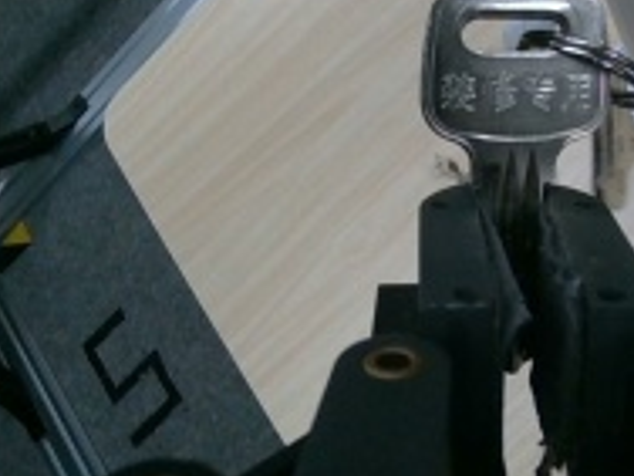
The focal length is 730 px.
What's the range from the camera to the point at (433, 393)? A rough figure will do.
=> Roughly 7cm.
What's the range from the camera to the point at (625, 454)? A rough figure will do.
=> Roughly 8cm.
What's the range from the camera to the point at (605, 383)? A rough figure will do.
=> Roughly 8cm.
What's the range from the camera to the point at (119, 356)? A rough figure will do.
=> Roughly 126cm.
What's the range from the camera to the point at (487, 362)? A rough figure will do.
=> Roughly 8cm.
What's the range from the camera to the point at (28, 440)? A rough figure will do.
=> Roughly 134cm.
